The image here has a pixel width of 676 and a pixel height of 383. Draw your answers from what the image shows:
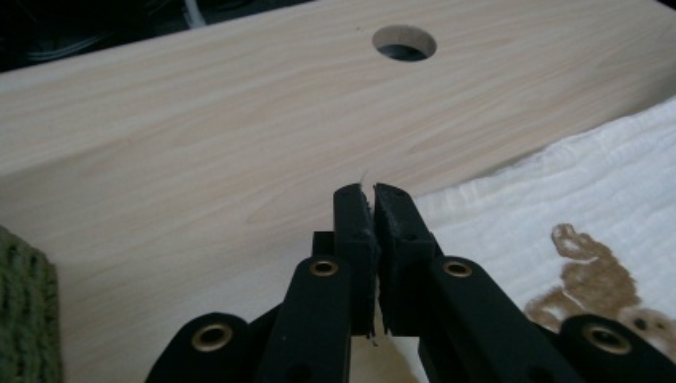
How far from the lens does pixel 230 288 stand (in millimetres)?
157

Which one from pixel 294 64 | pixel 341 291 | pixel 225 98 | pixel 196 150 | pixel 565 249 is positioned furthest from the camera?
pixel 294 64

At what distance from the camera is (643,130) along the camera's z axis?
0.730ft

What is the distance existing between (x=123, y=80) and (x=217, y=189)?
4.59 inches

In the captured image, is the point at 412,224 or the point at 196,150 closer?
the point at 412,224

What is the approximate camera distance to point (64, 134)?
20.3cm

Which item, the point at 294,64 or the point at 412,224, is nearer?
the point at 412,224

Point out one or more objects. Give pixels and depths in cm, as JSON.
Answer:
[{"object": "cloth", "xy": [606, 177], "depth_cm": 20.0}]

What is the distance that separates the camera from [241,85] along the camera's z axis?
23.2cm

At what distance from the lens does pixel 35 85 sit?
22.5 centimetres

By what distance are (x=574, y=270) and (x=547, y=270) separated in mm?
14

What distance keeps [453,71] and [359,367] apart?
0.21 metres

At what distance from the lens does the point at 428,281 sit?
0.07 meters

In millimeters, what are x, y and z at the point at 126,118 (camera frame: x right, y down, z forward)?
(-130, -45, 212)

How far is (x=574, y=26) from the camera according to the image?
28.8 centimetres

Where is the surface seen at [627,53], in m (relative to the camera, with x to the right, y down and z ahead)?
(0.226, -0.108, 0.269)

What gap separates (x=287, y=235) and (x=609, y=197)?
179mm

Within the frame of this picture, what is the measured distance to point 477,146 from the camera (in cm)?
21.0
